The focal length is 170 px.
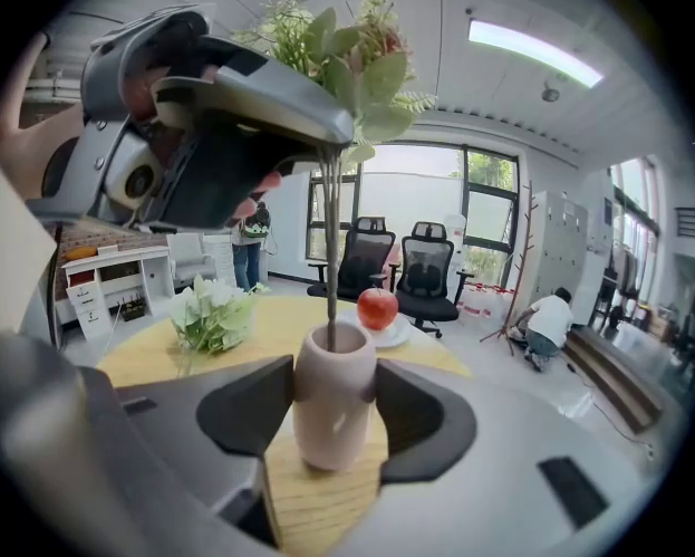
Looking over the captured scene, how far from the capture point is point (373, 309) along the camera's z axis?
0.292 metres

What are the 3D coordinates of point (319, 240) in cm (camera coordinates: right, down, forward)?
(-51.0, -69.8, 302.5)

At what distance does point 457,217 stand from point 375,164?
1.562m

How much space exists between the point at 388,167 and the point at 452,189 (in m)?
1.041

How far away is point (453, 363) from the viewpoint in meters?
0.251

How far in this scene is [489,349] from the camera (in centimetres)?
135.5

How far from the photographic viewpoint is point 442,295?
1.466m

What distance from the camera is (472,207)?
7.009 feet

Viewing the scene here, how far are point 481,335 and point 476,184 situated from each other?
214.3 cm

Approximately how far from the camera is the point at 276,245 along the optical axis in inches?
119.01

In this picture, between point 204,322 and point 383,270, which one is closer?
point 204,322

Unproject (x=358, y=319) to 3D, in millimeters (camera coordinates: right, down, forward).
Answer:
(24, 89, 357)

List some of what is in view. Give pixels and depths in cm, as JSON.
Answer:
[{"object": "vase", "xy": [335, 406], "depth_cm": 7.5}]

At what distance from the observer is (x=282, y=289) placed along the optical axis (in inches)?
103.38

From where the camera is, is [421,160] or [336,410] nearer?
[336,410]

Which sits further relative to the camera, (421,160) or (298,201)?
(298,201)

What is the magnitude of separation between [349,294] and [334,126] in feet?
4.210

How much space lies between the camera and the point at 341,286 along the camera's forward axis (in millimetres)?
1578
